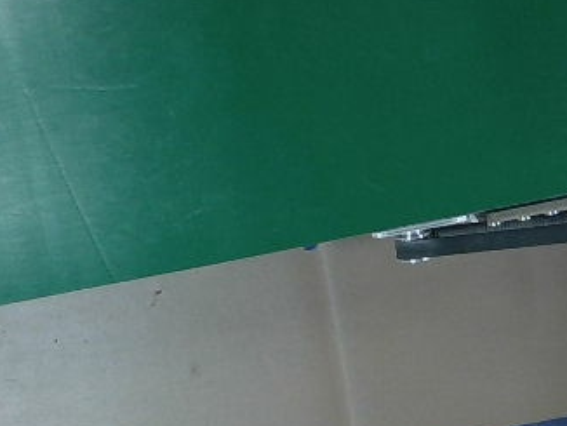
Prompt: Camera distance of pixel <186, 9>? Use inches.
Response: about 14.3 inches

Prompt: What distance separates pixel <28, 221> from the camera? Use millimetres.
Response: about 383 millimetres

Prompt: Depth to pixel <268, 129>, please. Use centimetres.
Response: about 37.7 centimetres

